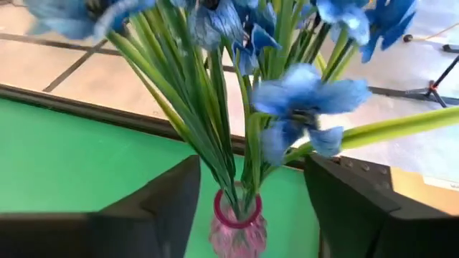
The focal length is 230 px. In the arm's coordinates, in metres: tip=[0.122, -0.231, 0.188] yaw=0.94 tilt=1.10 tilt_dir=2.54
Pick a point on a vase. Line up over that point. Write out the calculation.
Vase: at (238, 236)
Spot straight below the gripper: (249, 224)
Error right in the image ≈ -0.008 m
Error up in the image ≈ 0.008 m, after correcting for the viewing angle (in raw pixels, the point is below the landing spot)
Image right, in the arm's axes = (cos(yaw), sin(yaw)) = (cos(0.94), sin(0.94)) = (0.590, 0.808)
Image up, in the arm's axes = (-sin(yaw), cos(yaw)) = (-0.808, 0.590)
Move = error right × image right + error up × image up = -0.008 × (0.590, 0.808) + 0.008 × (-0.808, 0.590) = (-0.011, -0.002) m
Target = tip + move = (0.122, -0.231) + (-0.011, -0.002) = (0.111, -0.233) m
Length of the move = √((-0.011)² + (-0.002)²) = 0.011 m
Lined up already (within 0.02 m)? 0.011 < 0.02, so yes
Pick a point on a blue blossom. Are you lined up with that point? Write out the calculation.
Blue blossom: at (295, 97)
Spot straight below the gripper: (249, 224)
Error right in the image ≈ 0.017 m
Error up in the image ≈ 0.007 m
Image right, in the arm's axes = (cos(yaw), sin(yaw)) = (cos(0.94), sin(0.94)) = (0.590, 0.808)
Image up, in the arm's axes = (-sin(yaw), cos(yaw)) = (-0.808, 0.590)
Move = error right × image right + error up × image up = 0.017 × (0.590, 0.808) + 0.007 × (-0.808, 0.590) = (0.004, 0.018) m
Target = tip + move = (0.122, -0.231) + (0.004, 0.018) = (0.126, -0.213) m
Length of the move = √(0.004² + 0.018²) = 0.018 m
Lined up (within 0.02 m)? 0.018 < 0.02, so yes
